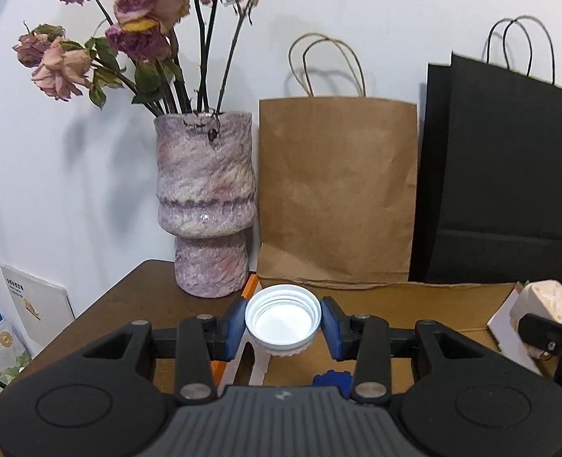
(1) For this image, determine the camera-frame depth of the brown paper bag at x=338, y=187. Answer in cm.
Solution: 36.3 centimeters
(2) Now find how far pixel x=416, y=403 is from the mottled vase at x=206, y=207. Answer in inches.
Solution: 12.7 inches
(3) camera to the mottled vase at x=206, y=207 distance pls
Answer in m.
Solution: 0.345 meters
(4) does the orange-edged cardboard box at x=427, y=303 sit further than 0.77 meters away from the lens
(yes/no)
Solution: no
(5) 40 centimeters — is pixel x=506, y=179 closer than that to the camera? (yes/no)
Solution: yes
